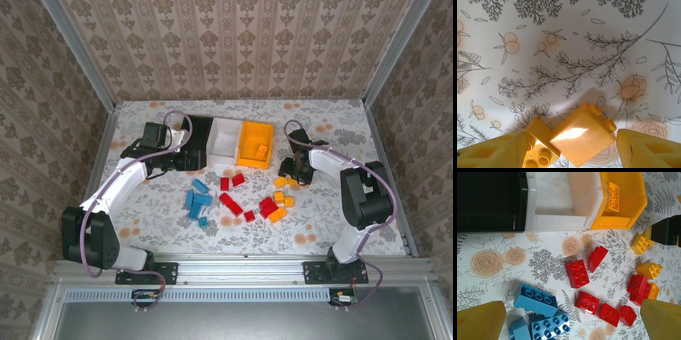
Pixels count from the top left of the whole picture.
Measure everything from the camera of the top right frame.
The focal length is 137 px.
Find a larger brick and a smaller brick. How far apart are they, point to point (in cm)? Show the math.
Larger brick: pixel (579, 138), depth ≈ 9.6 cm
Smaller brick: pixel (539, 147), depth ≈ 9.9 cm
Gap across the image ≈ 3.0 cm
Depth gap = 9.9 − 9.6 = 0.3 cm
Total distance = √(gap across the image² + depth gap²) = √(3.0² + 0.3²) = 3.0 cm
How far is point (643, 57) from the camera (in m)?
0.091
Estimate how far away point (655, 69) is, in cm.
9.2
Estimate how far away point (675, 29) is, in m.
0.084
